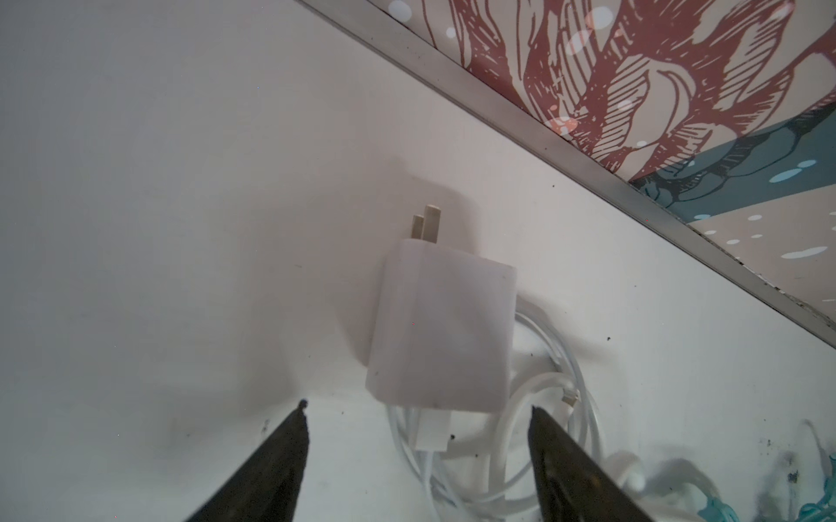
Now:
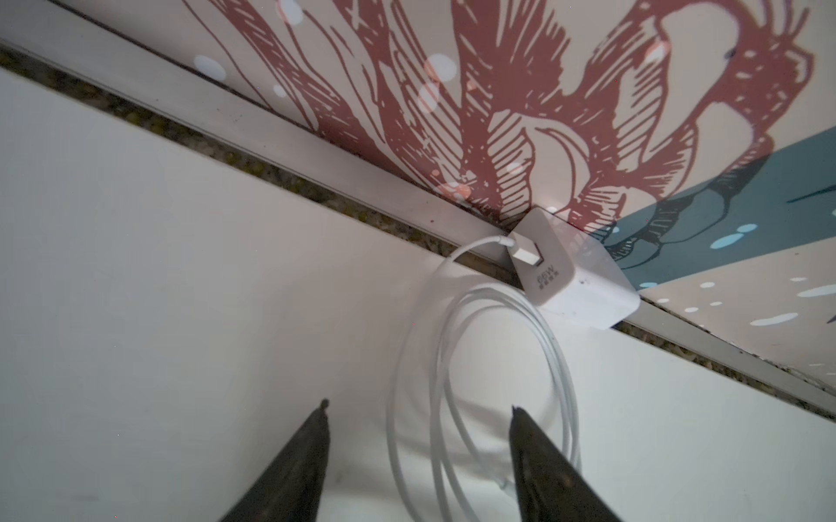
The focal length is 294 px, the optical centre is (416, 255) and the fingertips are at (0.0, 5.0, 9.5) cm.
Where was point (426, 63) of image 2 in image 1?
[589, 14]
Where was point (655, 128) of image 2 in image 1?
[759, 73]
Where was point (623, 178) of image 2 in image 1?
[715, 116]
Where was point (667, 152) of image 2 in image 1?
[761, 94]
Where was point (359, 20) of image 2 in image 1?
out of view
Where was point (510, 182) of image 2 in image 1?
[616, 117]
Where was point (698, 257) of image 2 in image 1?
[755, 191]
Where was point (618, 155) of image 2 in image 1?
[718, 95]
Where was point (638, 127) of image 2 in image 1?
[745, 72]
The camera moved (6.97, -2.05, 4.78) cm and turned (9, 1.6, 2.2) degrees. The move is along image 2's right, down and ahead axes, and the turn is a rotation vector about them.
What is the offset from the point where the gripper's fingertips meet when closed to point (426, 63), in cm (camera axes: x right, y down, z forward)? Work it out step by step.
Same point in image 1: (589, 14)
Lens distortion: small
With the camera's turn undone = (589, 14) rotated by (-9, -1.6, -2.2) degrees = (553, 80)
Disparity in x = 553 − 426 = 127 px
Pixels from centre = 553 − 416 = 137 px
Depth = (focal length × move right − pixels from centre × move ahead) ÷ disparity = (294 × 6.97 − 137 × 4.78) ÷ 127 = (2049.18 − 654.86) ÷ 127 = 1394.32 ÷ 127 = 11.0 cm
Right of the camera ≈ 0.4 cm
Down from the camera ≈ -6.7 cm
From the fingertips = (right, down, depth) − fingertips = (0.4, -6.7, 11.0) − (0.0, 5.0, 9.5) = (0.4, -11.7, 1.5) cm
Is that point where the fingertips would close? no
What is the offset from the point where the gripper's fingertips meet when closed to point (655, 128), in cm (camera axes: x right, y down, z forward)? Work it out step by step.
Same point in image 1: (759, 73)
Lens distortion: small
With the camera's turn undone = (759, 73) rotated by (-9, -1.6, -2.2) degrees = (709, 125)
Disparity in x = 709 − 655 = 54 px
Pixels from centre = 709 − 416 = 293 px
Depth = (focal length × move right − pixels from centre × move ahead) ÷ disparity = (294 × 6.97 − 293 × 4.78) ÷ 54 = (2049.18 − 1400.54) ÷ 54 = 648.64 ÷ 54 = 12.0 cm
Right of the camera ≈ 9.8 cm
Down from the camera ≈ -4.9 cm
From the fingertips = (right, down, depth) − fingertips = (9.8, -4.9, 12.0) − (0.0, 5.0, 9.5) = (9.8, -9.9, 2.5) cm
Is that point where the fingertips would close? no
